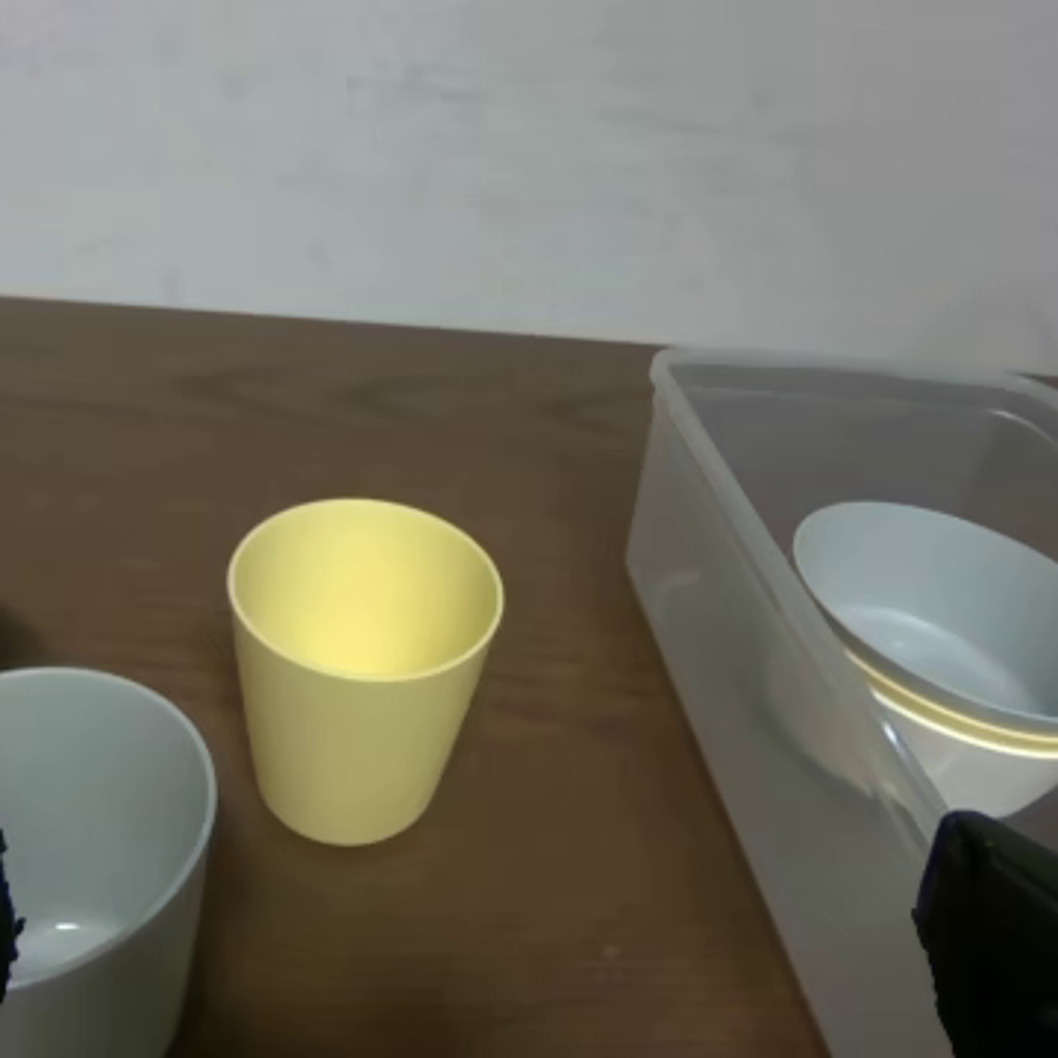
Q1. Drag the yellow cup horizontally toward the nearest side edge of the frame. Which of its sides is at the front, right or left?
A1. left

Q2. If the image were cropped to keep only x >= width / 2, would the yellow cup be cut out?
A2. yes

